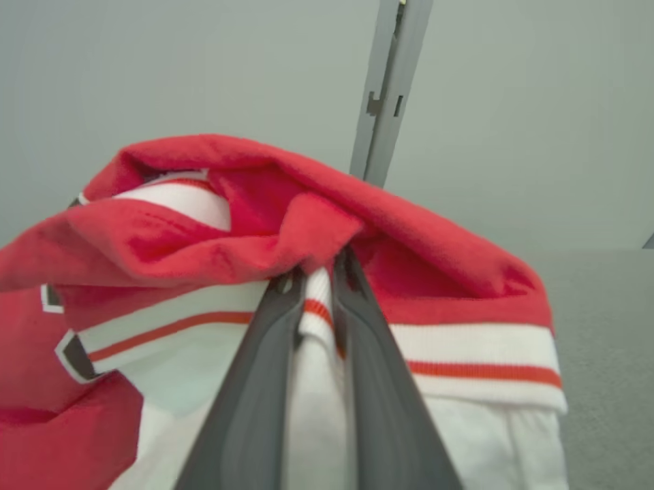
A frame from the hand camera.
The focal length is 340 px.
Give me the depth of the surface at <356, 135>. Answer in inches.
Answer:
~22.0 in.
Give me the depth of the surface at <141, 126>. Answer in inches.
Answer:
~18.0 in.
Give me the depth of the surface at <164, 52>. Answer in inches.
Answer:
~16.4 in.
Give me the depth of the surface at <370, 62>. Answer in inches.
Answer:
~19.6 in.
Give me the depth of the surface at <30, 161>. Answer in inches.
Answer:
~17.4 in.
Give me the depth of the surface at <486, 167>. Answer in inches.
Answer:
~26.3 in.
